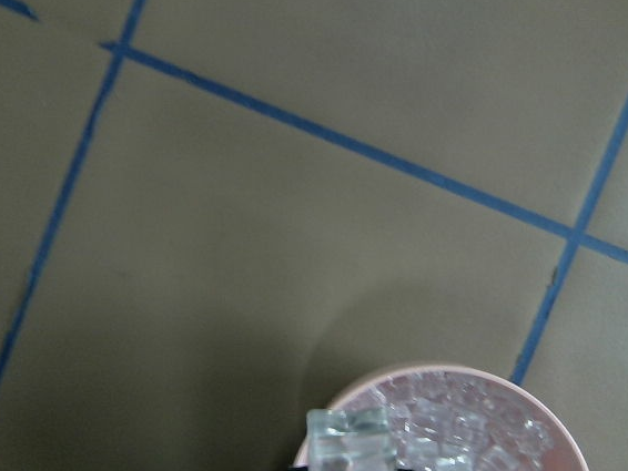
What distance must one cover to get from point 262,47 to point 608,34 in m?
0.28

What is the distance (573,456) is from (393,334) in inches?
5.96

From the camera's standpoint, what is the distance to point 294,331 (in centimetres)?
43.4

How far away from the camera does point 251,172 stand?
0.43 metres

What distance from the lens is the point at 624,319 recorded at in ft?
1.41

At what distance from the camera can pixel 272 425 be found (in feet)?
1.44

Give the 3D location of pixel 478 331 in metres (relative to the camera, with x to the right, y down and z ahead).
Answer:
(0.137, 0.080, 0.432)

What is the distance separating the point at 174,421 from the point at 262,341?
0.334 feet

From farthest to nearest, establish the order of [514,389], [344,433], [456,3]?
1. [456,3]
2. [514,389]
3. [344,433]

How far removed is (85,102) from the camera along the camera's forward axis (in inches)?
16.75

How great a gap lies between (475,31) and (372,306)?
24.2cm

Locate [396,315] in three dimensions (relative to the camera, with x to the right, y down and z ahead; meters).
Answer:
(0.069, 0.067, 0.432)

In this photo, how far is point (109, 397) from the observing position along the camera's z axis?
0.44 m

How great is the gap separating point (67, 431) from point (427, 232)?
1.153ft

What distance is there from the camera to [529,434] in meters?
0.37

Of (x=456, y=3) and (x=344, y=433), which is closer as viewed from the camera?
(x=344, y=433)

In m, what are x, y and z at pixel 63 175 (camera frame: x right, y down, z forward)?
(-0.211, -0.051, 0.429)

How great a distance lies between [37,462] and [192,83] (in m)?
0.35

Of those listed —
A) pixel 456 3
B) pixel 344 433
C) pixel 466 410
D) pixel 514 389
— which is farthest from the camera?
pixel 456 3

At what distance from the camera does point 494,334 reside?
43.2cm

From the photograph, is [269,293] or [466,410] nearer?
[466,410]

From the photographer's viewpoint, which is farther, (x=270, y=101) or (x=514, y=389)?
(x=270, y=101)

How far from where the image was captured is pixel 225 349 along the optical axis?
436 millimetres
